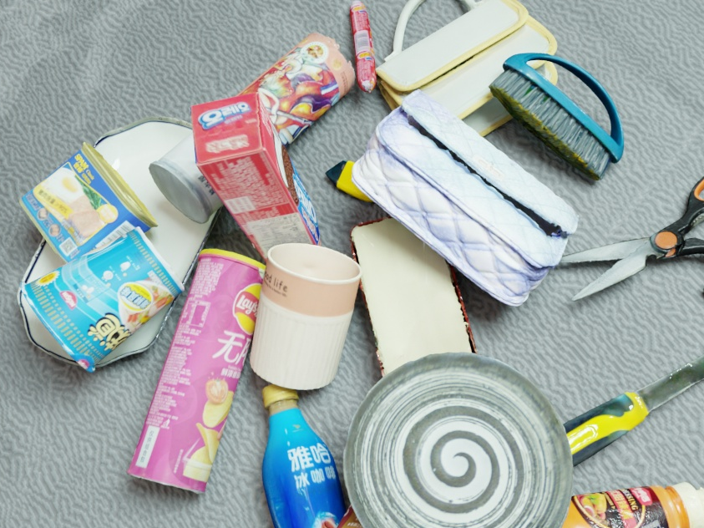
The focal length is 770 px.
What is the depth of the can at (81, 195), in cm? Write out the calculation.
Edge pixels: (83, 143), (150, 228)
Real span across the view ≈ 10.2 cm
Span in pixels = √((150 − 83)² + (228 − 143)²) = 108 px
Depth = focal length × real span ÷ span in pixels = 770 × 10.2 ÷ 108 = 72.7 cm
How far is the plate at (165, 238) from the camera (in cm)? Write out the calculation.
Edge pixels: (188, 122), (63, 361)
Real span across the view ≈ 26.9 cm
Span in pixels = √((188 − 63)² + (361 − 122)²) = 270 px
Depth = focal length × real span ÷ span in pixels = 770 × 26.9 ÷ 270 = 76.7 cm
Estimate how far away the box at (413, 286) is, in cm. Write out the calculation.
Edge pixels: (388, 217), (425, 356)
Real span across the view ≈ 12.9 cm
Span in pixels = √((425 − 388)² + (356 − 217)²) = 144 px
Depth = focal length × real span ÷ span in pixels = 770 × 12.9 ÷ 144 = 69.0 cm
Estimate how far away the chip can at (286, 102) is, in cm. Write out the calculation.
Edge pixels: (168, 200), (344, 56)
Real span across the view ≈ 21.9 cm
Span in pixels = √((344 − 168)² + (200 − 56)²) = 227 px
Depth = focal length × real span ÷ span in pixels = 770 × 21.9 ÷ 227 = 74.3 cm
